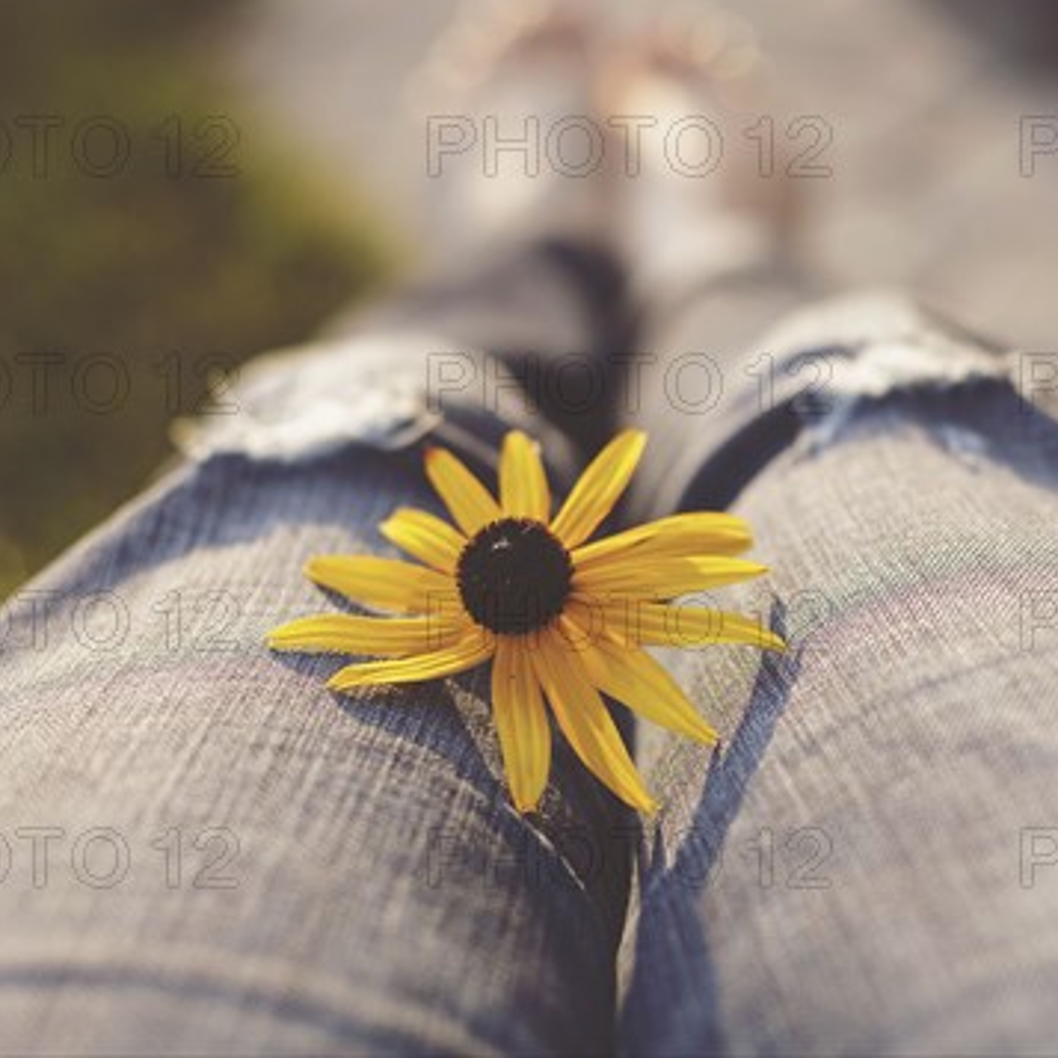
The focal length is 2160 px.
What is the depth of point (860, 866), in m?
0.286
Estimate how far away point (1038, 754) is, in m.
0.292
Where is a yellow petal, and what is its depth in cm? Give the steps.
Pixel: (366, 635)
Endpoints: (268, 635), (463, 629)
Size in the image = √((463 − 268)² + (635 − 629)²) = 195 px
Real size ≈ 2.9 cm
Depth = focal length × real size ÷ size in the image = 2160 × 2.9 ÷ 195 = 32.1 cm
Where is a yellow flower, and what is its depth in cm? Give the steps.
Pixel: (540, 606)
Endpoints: (309, 576), (783, 647)
Size in the image = √((783 − 309)² + (647 − 576)²) = 479 px
Real size ≈ 7.3 cm
Depth = focal length × real size ÷ size in the image = 2160 × 7.3 ÷ 479 = 32.9 cm
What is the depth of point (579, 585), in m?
0.330
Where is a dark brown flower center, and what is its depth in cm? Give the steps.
Pixel: (514, 576)
Endpoints: (502, 632), (526, 520)
Size in the image = √((526 − 502)² + (632 − 520)²) = 115 px
Real size ≈ 1.7 cm
Depth = focal length × real size ÷ size in the image = 2160 × 1.7 ÷ 115 = 31.9 cm
